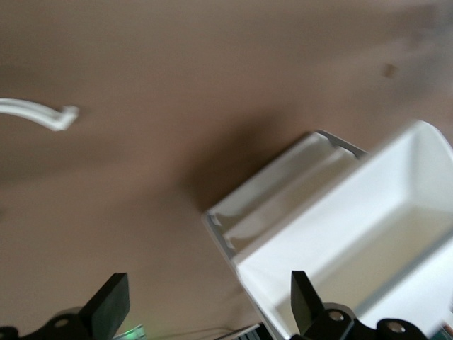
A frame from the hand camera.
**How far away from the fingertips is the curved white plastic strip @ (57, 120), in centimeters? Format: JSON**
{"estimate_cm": 26.5}

